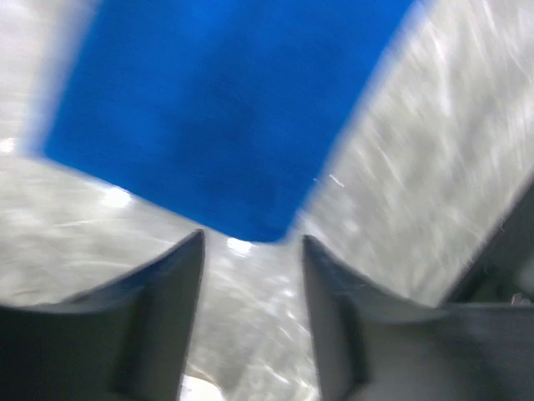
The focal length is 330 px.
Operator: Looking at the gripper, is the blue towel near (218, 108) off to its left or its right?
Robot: Left
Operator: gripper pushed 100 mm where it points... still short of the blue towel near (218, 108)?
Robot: Nope
